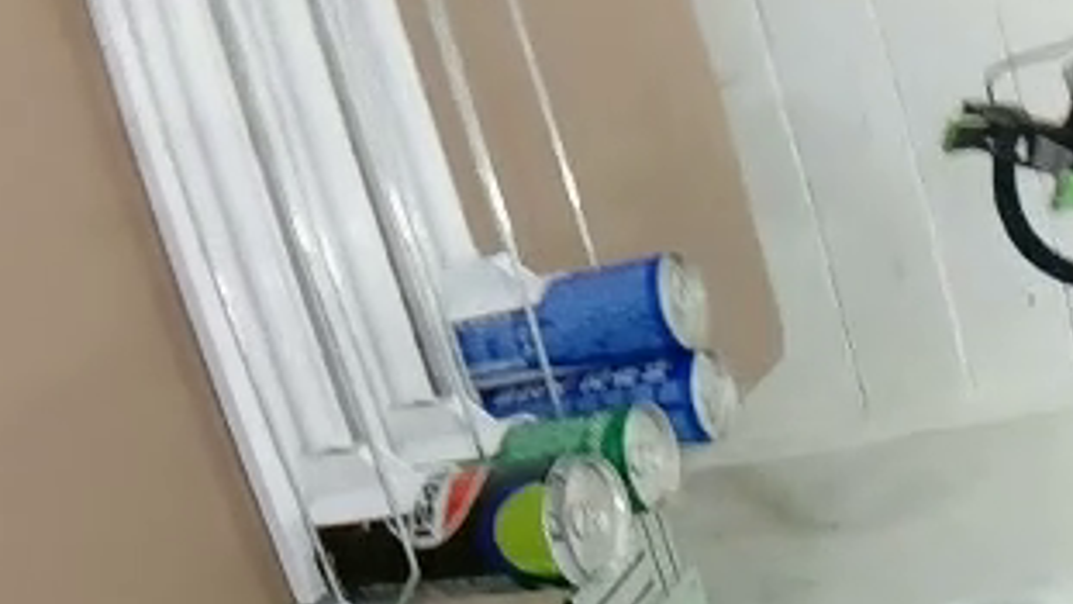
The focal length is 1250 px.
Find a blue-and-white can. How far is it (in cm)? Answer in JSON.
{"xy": [629, 308], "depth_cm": 61.3}
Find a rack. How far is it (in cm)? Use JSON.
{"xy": [270, 98], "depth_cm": 56.7}
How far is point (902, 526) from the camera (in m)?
2.100
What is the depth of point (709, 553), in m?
2.272
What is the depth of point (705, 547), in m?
2.273
